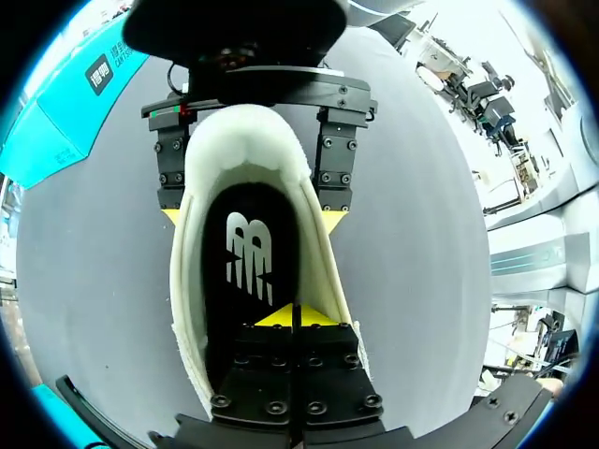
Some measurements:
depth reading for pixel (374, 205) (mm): 196
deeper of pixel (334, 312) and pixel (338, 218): pixel (338, 218)
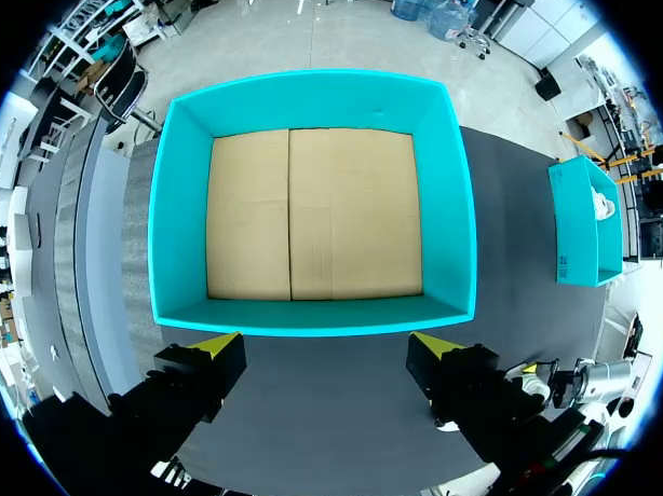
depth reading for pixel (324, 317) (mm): 249
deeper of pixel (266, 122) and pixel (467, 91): pixel (467, 91)
